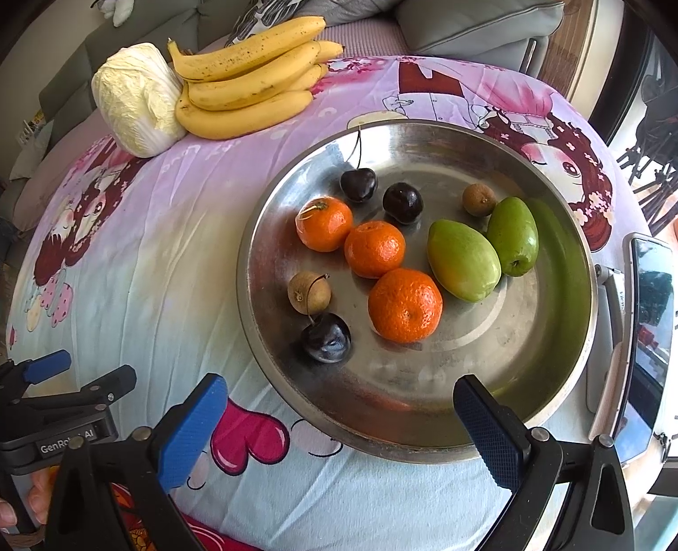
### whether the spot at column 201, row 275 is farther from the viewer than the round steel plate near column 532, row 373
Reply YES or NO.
YES

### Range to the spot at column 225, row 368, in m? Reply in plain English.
Along the camera's viewing axis, the spot at column 225, row 368 is 0.162 m out.

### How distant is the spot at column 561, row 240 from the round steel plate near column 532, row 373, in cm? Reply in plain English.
The straight-line distance between the round steel plate near column 532, row 373 and the spot at column 561, row 240 is 9.9 cm.

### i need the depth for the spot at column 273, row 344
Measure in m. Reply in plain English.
The spot at column 273, row 344 lies at roughly 0.143 m from the camera.

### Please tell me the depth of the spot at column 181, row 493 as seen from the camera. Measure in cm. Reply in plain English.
In camera coordinates, the spot at column 181, row 493 has a depth of 12.5 cm.

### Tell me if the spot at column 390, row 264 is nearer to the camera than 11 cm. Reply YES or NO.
NO

